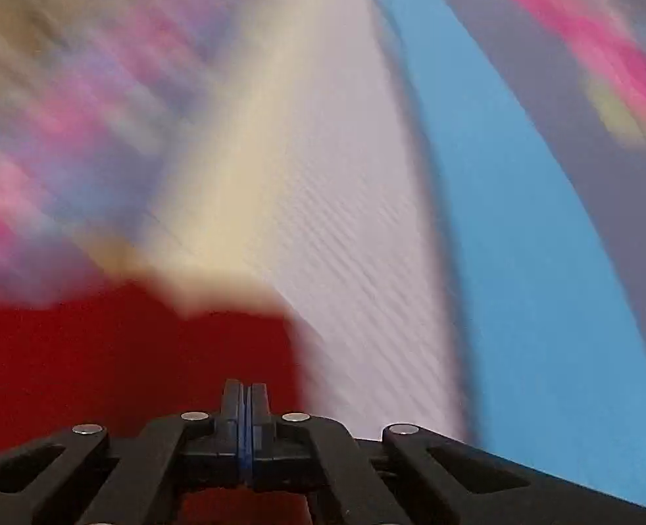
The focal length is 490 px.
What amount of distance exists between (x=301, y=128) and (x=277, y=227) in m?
0.14

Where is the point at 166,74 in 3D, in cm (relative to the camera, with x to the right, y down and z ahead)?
(-22.1, -27.9, 66.2)

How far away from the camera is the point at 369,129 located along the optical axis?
1.379 ft

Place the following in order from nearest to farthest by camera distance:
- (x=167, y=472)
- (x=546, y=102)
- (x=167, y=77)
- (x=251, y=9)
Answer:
(x=167, y=472)
(x=546, y=102)
(x=167, y=77)
(x=251, y=9)

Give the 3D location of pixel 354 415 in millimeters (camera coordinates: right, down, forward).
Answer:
(16, 71, 225)

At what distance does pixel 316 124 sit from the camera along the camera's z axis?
444mm

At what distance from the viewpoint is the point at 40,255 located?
0.39m

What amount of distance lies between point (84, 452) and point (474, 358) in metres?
0.20

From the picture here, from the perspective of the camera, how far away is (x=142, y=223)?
38.6cm

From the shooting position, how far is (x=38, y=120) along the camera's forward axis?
674mm

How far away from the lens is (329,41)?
61.1 cm

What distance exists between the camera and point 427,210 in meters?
0.33

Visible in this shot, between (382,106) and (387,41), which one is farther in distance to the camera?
(387,41)

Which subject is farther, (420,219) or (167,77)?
(167,77)

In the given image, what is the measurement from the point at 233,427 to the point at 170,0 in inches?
51.42

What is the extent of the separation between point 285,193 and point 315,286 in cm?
10.6

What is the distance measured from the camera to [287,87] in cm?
52.4
